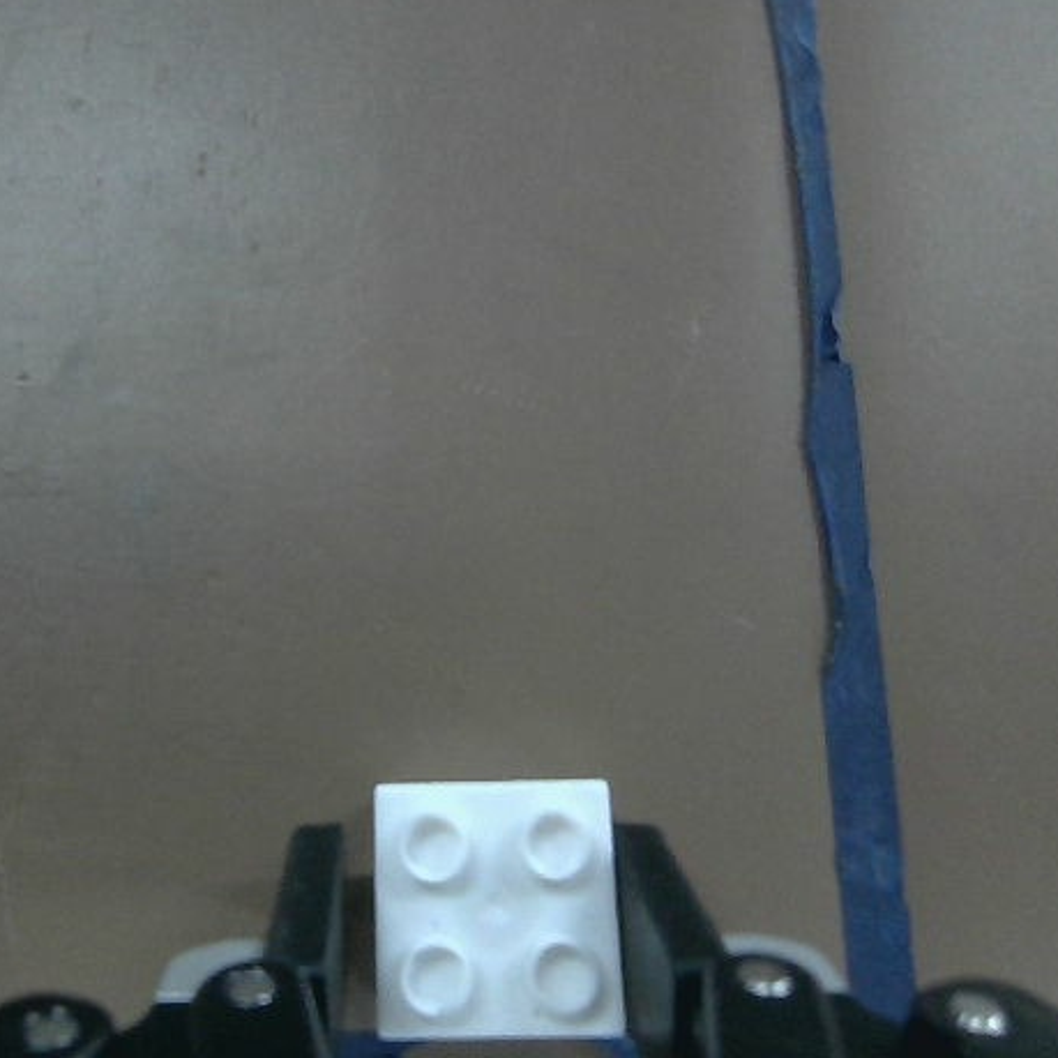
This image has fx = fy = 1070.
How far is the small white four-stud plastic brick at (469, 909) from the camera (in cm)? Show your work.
Actual span ≈ 3.1 cm
Endpoints: (376, 911), (613, 908)
Span in pixels = √((613 - 376)² + (911 - 908)²) = 237 px
Depth = focal length × actual span / span in pixels = 1070 × 3.1 / 237 = 14.0 cm
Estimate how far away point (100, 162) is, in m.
0.18
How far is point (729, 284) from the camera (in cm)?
17.8
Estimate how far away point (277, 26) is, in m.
0.19
